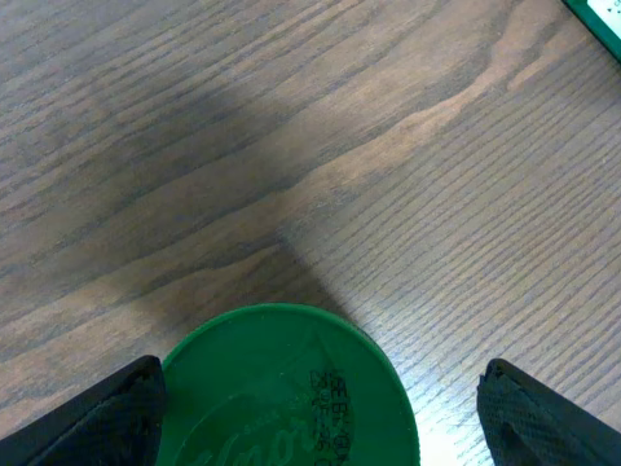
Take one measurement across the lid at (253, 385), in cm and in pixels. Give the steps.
Actual span ≈ 5.6 cm
Opposite edges: (166, 385), (400, 385)
Span in pixels = 400 − 166 = 234 px
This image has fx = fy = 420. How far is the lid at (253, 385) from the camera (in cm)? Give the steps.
Depth = focal length × actual span / span in pixels = 420 × 5.6 / 234 = 10.1 cm
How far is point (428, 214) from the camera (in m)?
0.195
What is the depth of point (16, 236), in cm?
17.5
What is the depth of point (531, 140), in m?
0.206
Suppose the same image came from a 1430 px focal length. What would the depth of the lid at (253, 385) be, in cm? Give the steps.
Depth = focal length × actual span / span in pixels = 1430 × 5.6 / 234 = 34.2 cm
